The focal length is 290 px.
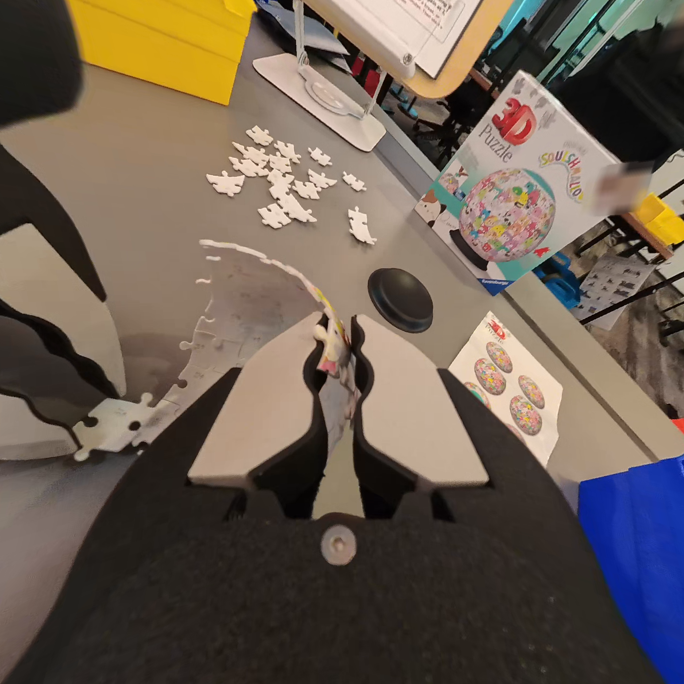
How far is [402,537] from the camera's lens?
5.0 cm

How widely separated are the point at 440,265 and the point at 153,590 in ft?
1.466

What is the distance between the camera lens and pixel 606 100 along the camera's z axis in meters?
1.150

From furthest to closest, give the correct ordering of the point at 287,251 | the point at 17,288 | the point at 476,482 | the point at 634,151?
the point at 634,151 → the point at 287,251 → the point at 17,288 → the point at 476,482

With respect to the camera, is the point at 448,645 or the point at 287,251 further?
the point at 287,251

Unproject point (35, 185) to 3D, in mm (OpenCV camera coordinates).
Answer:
(-116, -59, 111)

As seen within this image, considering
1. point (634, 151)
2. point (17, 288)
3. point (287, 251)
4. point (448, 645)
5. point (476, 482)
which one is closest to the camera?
point (448, 645)

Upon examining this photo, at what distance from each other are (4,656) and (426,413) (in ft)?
0.625

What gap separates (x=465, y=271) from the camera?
0.455 m

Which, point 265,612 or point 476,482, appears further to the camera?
point 476,482

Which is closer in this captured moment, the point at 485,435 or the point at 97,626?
the point at 97,626

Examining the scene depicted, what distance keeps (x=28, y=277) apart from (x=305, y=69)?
2.077 feet

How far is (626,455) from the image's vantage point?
407 millimetres

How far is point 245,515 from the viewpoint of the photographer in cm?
5.7

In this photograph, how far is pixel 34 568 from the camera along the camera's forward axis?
0.130m

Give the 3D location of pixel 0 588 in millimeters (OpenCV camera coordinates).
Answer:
(-143, 103, 123)

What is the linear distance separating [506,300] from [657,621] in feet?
1.236

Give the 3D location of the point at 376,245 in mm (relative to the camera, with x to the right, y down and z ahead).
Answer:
(44, -124, 378)

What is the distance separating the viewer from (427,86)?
40.4 cm

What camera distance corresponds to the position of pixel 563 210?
0.359 metres

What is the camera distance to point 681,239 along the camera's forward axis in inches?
63.38

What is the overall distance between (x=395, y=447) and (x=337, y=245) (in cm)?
30.5

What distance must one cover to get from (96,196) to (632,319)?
428.4 centimetres
